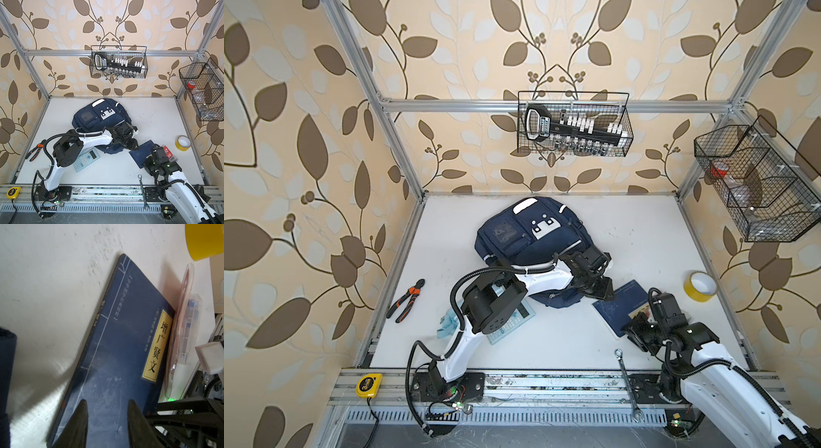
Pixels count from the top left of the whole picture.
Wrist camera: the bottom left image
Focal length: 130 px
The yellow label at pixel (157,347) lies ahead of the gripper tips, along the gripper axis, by 8.7 centimetres.
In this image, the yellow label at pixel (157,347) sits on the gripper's right.
